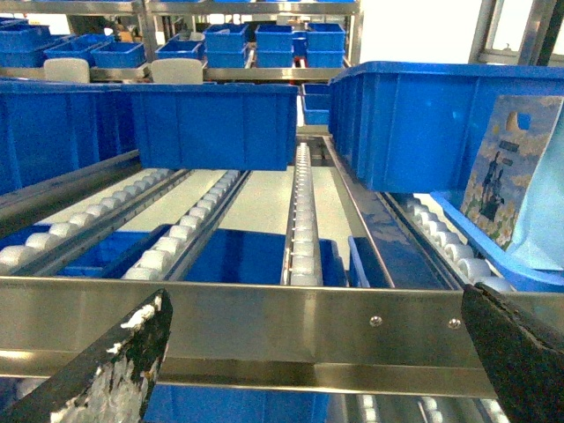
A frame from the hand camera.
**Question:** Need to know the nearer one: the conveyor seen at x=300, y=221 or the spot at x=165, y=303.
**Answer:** the spot at x=165, y=303

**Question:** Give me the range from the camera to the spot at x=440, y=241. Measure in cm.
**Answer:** 40.9 cm

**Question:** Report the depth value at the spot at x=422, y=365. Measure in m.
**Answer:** 0.263 m

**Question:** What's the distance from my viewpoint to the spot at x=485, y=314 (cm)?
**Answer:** 9.3 cm

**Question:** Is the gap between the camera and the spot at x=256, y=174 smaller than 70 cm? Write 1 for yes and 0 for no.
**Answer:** 0

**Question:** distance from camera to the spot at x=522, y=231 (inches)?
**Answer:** 12.7 in

